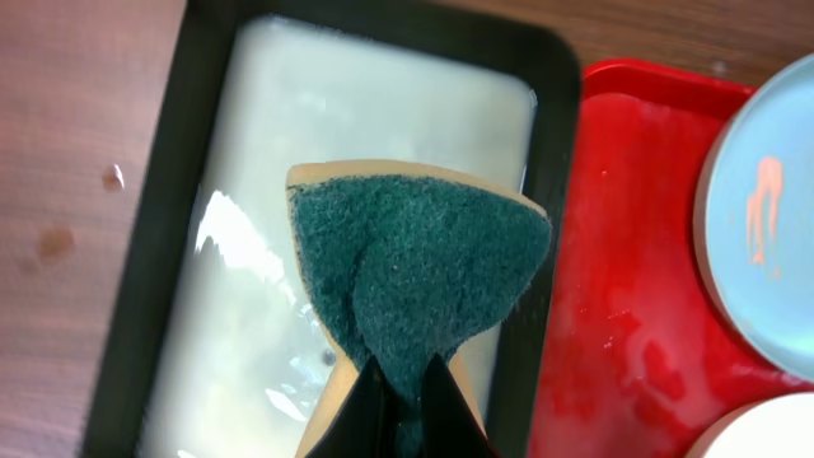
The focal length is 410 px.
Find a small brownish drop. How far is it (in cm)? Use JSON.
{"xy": [57, 243], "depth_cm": 20.8}
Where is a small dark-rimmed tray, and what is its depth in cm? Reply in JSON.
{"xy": [506, 46], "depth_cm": 21.4}
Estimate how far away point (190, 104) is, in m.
0.196
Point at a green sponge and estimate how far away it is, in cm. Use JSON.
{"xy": [422, 247], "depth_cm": 8.1}
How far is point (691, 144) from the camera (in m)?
0.245
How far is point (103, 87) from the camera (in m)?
0.218
